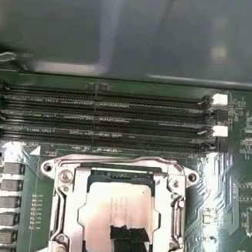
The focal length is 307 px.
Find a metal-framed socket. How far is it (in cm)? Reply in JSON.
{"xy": [60, 202], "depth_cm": 19.1}
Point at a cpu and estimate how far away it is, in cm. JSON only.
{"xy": [114, 202], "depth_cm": 18.9}
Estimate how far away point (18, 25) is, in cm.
15.8
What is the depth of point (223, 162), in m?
0.206
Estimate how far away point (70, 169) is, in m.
0.195
